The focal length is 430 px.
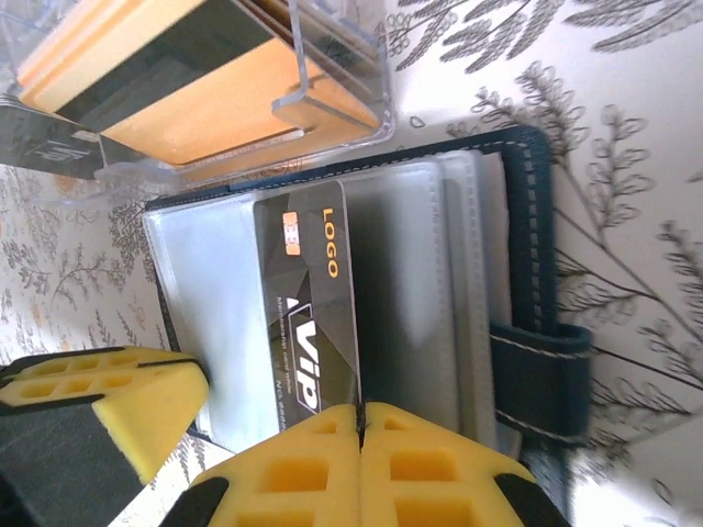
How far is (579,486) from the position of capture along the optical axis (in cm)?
9.2

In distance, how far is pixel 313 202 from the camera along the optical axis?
0.10 meters

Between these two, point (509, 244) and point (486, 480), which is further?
point (509, 244)

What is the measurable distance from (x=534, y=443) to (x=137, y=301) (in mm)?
191

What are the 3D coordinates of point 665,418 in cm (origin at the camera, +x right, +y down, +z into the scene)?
(5.9, 3.0, 8.1)

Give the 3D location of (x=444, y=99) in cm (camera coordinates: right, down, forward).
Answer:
(2.1, -3.8, 10.0)

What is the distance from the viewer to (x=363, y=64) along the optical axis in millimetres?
101

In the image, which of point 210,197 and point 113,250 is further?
point 113,250

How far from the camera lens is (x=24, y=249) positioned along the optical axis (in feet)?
1.05

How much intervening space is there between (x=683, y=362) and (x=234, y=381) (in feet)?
0.43

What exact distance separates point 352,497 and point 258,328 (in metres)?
0.08

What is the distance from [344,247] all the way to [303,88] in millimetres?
33

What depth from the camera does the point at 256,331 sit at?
0.452 feet

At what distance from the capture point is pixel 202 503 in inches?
2.28

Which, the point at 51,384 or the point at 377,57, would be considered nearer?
the point at 377,57

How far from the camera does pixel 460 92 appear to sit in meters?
0.10

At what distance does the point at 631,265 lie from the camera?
0.265 feet

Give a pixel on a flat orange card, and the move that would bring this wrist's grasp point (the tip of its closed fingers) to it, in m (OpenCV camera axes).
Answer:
[220, 115], offset (-0.036, -0.074, 0.018)
